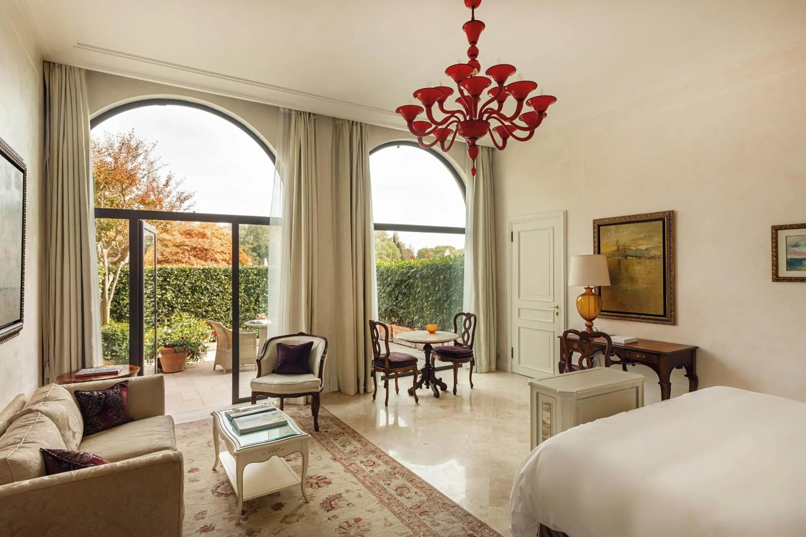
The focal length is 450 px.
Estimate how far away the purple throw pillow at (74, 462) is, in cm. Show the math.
Edge pixels: (45, 473), (107, 461)
True size ~ 26.5 cm
Size in the image = sqrt((107 - 45)**2 + (473 - 461)**2) = 63 px
Depth = focal length * true size / size in the image = 450 * 26.5 / 63 = 189.3 cm
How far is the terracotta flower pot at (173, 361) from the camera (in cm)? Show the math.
Edge pixels: (159, 359), (186, 359)
True size ~ 27.1 cm
Size in the image = 186 - 159 = 27 px
Depth = focal length * true size / size in the image = 450 * 27.1 / 27 = 451.7 cm
